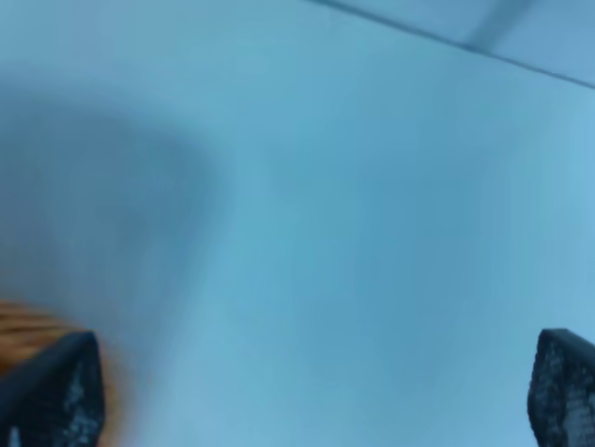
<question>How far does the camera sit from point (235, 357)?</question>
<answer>305 mm</answer>
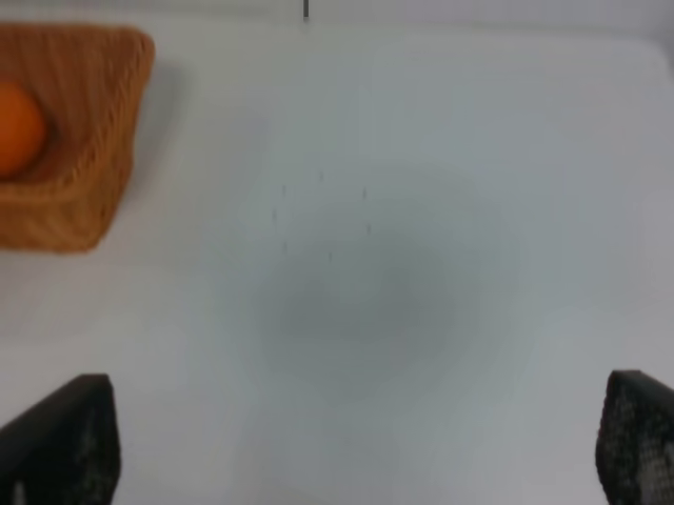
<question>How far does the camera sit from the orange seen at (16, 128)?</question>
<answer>503 mm</answer>
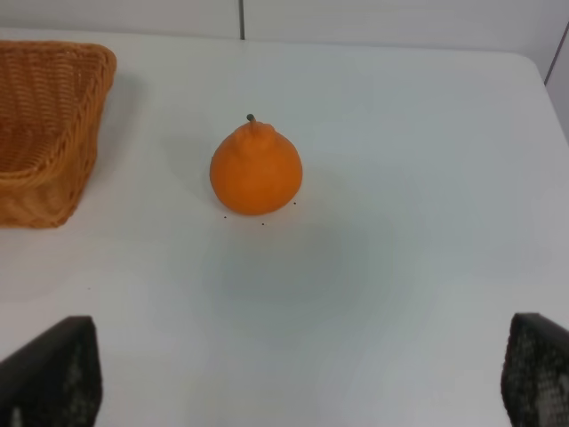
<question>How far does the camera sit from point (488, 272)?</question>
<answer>459 mm</answer>
